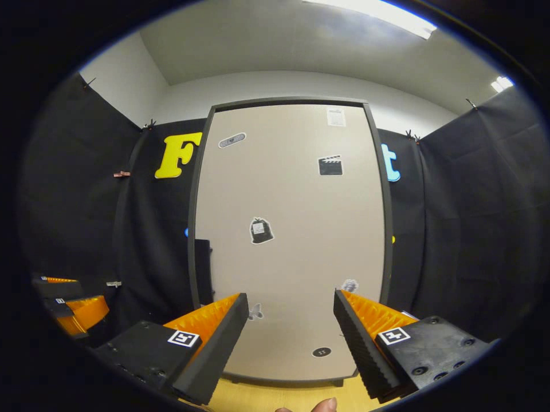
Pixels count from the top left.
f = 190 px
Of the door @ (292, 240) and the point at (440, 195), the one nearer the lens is the door @ (292, 240).
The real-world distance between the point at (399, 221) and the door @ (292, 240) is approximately 800 mm.
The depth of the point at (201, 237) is 303 mm.
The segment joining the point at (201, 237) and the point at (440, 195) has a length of 1115 mm.
